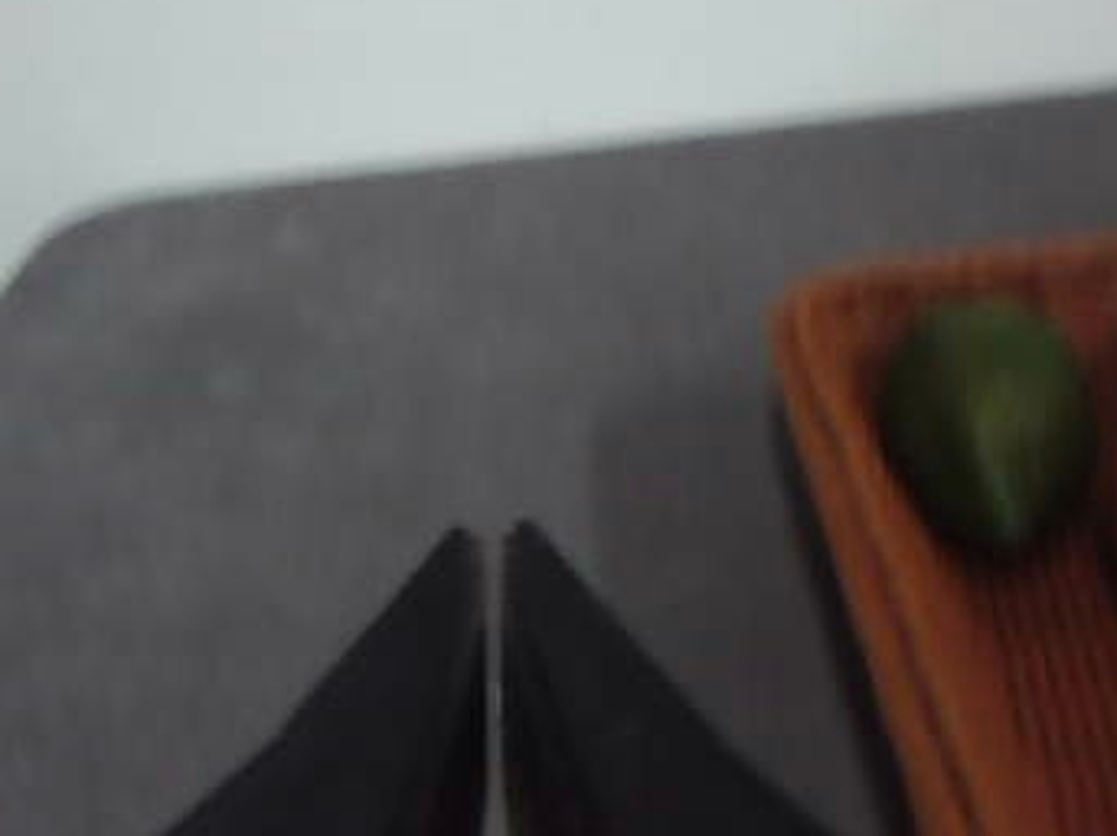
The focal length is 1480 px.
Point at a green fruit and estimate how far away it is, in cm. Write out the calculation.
Position in the image: (987, 419)
Opposite edges: (984, 298), (984, 556)
Apparent size = 556 - 298 = 258 px
Real size ~ 7.2 cm
Depth = focal length * real size / apparent size = 1480 * 7.2 / 258 = 41.3 cm
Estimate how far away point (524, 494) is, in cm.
48.2
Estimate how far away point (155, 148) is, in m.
0.747
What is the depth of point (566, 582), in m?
0.110
